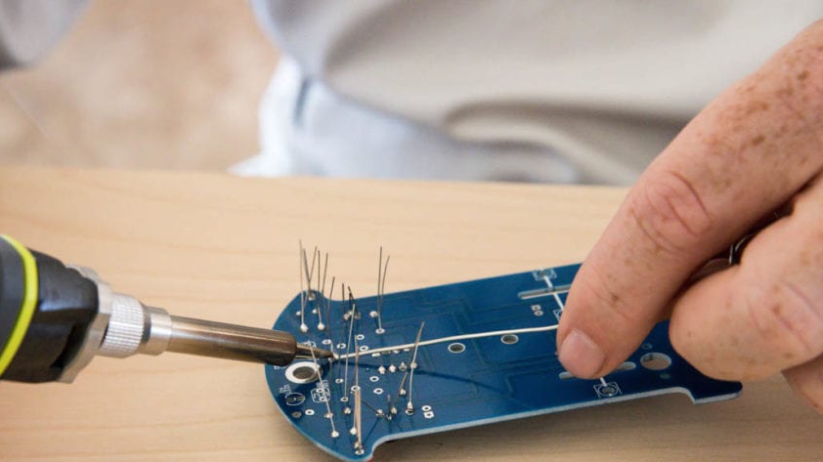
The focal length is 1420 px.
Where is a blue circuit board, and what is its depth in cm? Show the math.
Position in the image: (454, 364)
Edges: (266, 372), (738, 384)
Span in pixels = sqrt((738 - 266)**2 + (384 - 372)**2) = 472 px
Real span ~ 11.3 cm
Distance = focal length * real span / span in pixels = 1420 * 11.3 / 472 = 34.0 cm
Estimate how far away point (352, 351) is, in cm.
34.7
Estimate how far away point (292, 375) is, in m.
0.340
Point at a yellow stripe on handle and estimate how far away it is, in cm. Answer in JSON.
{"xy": [22, 315], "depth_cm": 28.1}
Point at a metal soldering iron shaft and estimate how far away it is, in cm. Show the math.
Position in the image: (222, 339)
Edges: (151, 329), (332, 356)
Span in pixels = sqrt((332 - 151)**2 + (356 - 329)**2) = 183 px
Real span ~ 4.2 cm
Distance = focal length * real span / span in pixels = 1420 * 4.2 / 183 = 32.6 cm
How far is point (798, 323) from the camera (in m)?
0.294
